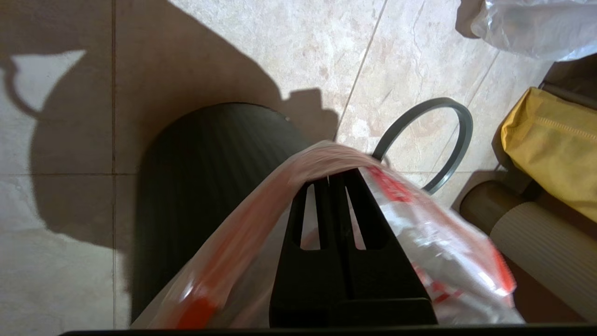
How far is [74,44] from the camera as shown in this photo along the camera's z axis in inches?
11.11

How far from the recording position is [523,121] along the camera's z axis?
0.661m

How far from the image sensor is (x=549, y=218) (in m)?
0.696

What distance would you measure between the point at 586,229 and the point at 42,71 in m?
1.026

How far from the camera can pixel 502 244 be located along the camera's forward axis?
744 millimetres

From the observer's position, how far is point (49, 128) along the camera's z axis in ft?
1.015

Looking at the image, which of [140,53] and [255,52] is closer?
[140,53]

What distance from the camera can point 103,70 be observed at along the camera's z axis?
303 mm

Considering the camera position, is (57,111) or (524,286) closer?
(57,111)

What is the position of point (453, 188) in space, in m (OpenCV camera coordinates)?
(0.395, 0.037, 0.758)

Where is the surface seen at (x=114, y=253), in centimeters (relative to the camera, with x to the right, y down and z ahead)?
(-25.9, 11.2, 42.7)

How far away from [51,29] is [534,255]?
0.925 metres

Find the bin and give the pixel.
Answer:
[205,186]

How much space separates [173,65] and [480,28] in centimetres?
43.0

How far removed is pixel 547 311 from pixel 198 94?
1.145 metres

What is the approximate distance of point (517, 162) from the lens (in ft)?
2.225

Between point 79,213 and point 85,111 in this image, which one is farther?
point 79,213

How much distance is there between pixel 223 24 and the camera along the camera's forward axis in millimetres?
327
